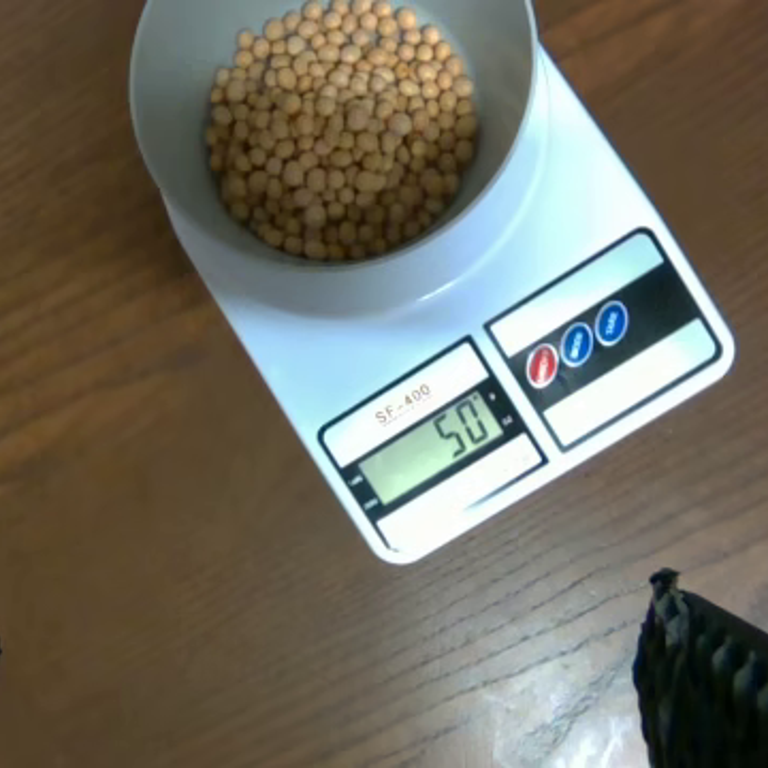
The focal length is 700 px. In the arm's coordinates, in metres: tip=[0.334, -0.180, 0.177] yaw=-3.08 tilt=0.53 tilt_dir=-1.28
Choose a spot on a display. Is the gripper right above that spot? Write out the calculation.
Display: at (449, 438)
Where the gripper would land: (375, 503)
Error right in the image ≈ 0.027 m
Error up in the image ≈ 0.024 m
Image right, in the arm's axes = (cos(yaw), sin(yaw)) = (cos(-3.08), sin(-3.08)) = (-0.998, -0.062)
Image up, in the arm's axes = (-sin(yaw), cos(yaw)) = (0.062, -0.998)
Move = error right · image right + error up · image up = 0.027 · (-0.998, -0.062) + 0.024 · (0.062, -0.998) = (-0.025, -0.026) m
New position = tip + move = (0.334, -0.180) + (-0.025, -0.026) = (0.309, -0.206) m
Distance to move = √((-0.025)² + (-0.026)²) = 0.036 m
Lined up (within 0.02 m)? 0.036 ≥ 0.02, so no
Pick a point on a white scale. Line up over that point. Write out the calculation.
White scale: at (457, 391)
Where the gripper would land: (375, 503)
Error right in the image ≈ 0.030 m
Error up in the image ≈ 0.041 m
Image right, in the arm's axes = (cos(yaw), sin(yaw)) = (cos(-3.08), sin(-3.08)) = (-0.998, -0.062)
Image up, in the arm's axes = (-sin(yaw), cos(yaw)) = (0.062, -0.998)
Move = error right · image right + error up · image up = 0.030 · (-0.998, -0.062) + 0.041 · (0.062, -0.998) = (-0.027, -0.043) m
New position = tip + move = (0.334, -0.180) + (-0.027, -0.043) = (0.307, -0.223) m
Distance to move = √((-0.027)² + (-0.043)²) = 0.051 m
Lined up already (within 0.02 m)? 0.051 ≥ 0.02, so no
